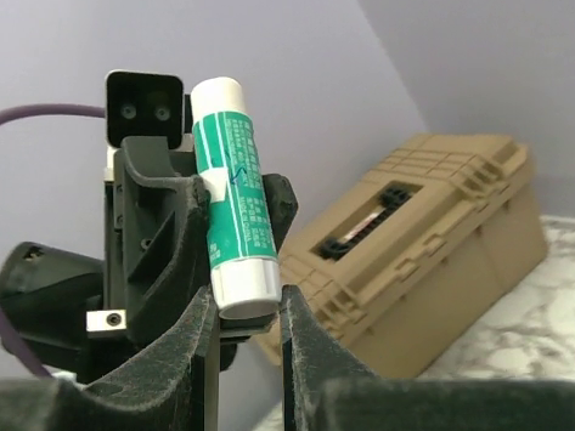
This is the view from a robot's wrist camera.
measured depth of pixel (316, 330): 10.4 centimeters
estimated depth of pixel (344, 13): 81.2 centimeters
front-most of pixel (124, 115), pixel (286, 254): pixel (124, 115)
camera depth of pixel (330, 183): 83.5 centimeters
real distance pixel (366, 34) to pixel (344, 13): 5.3 centimeters
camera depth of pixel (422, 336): 65.0 centimeters
